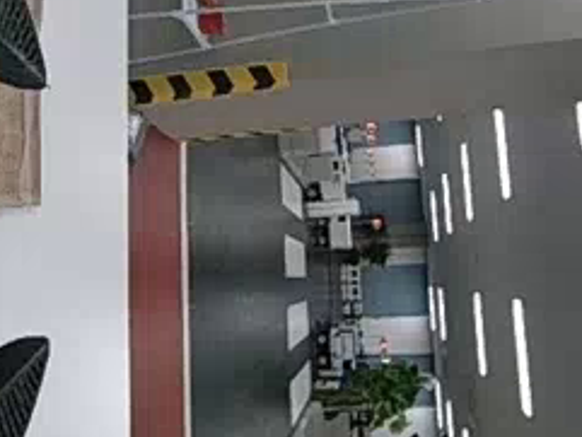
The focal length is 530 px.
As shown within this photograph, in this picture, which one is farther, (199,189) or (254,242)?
(254,242)

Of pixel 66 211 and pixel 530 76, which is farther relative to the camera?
pixel 530 76

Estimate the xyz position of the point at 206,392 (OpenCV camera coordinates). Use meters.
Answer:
(-0.570, 1.162, 3.485)

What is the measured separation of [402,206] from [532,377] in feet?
20.922

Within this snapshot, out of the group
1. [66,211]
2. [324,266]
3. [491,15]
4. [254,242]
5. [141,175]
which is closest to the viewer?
[66,211]

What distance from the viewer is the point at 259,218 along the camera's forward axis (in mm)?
5490

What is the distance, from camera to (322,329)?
10.245m

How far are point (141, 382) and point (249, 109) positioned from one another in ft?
4.786

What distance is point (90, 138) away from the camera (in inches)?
22.74

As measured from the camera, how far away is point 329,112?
268.9cm

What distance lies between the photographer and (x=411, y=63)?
2.164 metres

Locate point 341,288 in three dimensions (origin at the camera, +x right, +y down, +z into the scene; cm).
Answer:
(117.7, 166.6, 1266.8)

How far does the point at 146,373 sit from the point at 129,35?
5.418 ft

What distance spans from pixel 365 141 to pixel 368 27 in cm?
1005.7

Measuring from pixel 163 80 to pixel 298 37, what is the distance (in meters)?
0.629

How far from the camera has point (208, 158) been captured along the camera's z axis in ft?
12.769

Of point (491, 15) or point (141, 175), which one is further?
point (141, 175)

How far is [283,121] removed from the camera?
2.795 m

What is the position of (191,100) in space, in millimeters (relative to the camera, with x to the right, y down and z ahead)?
(-453, -538, 2350)

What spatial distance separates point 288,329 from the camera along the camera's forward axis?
6703 mm

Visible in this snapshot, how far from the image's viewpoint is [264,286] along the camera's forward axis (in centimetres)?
546.0

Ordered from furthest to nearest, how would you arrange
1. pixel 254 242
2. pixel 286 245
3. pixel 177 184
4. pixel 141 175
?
pixel 286 245 → pixel 254 242 → pixel 177 184 → pixel 141 175

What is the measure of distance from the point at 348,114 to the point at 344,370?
7.487 metres
